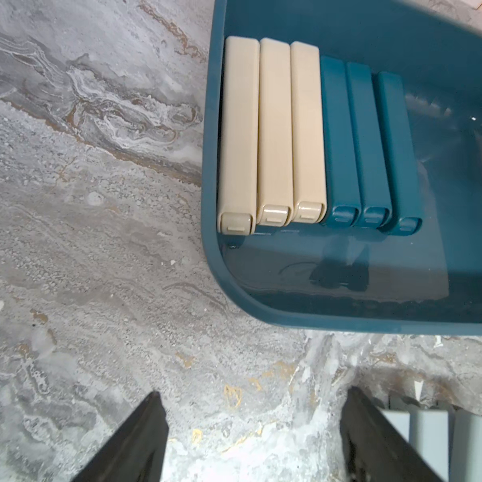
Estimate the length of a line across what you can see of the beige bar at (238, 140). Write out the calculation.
Real size ≈ 14.0 cm
Edges: (236, 234), (241, 37)
Apparent size = sqrt((241 - 236)^2 + (234 - 37)^2) = 197 px
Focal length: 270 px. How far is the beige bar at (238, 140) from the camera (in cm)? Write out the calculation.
Distance from the camera = focal length * real size / apparent size = 270 * 14.0 / 197 = 19.2 cm
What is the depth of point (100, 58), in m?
0.215
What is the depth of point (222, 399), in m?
0.192
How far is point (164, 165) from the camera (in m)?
0.212
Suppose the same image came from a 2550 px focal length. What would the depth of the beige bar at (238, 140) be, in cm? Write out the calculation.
Distance from the camera = focal length * real size / apparent size = 2550 * 14.0 / 197 = 181.2 cm
